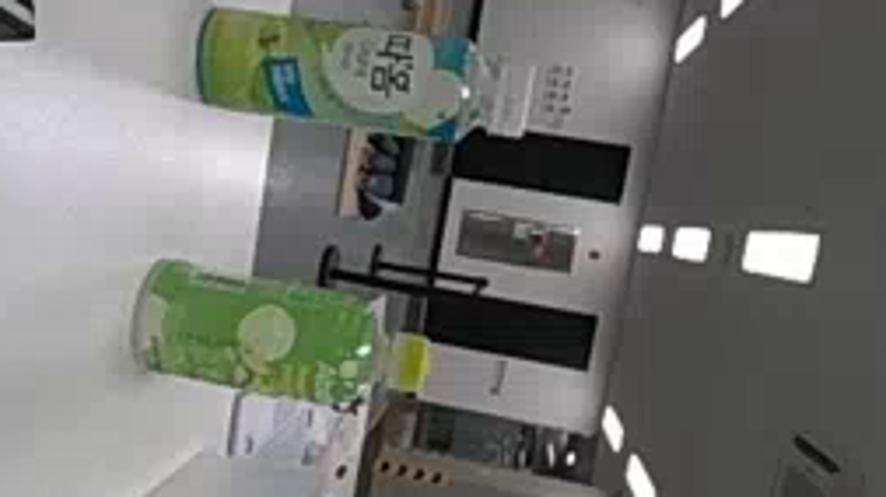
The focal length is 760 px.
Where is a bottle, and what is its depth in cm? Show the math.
Pixel: (386, 82)
Edges: (197, 56), (530, 101)
Apparent span = √((530 - 197)² + (101 - 56)²) = 336 px
True span ≈ 18.1 cm
Distance from the camera = focal length × true span / apparent span = 760 × 18.1 / 336 = 40.9 cm
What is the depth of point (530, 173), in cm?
970.6
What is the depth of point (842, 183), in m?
4.15
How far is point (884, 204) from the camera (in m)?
3.61
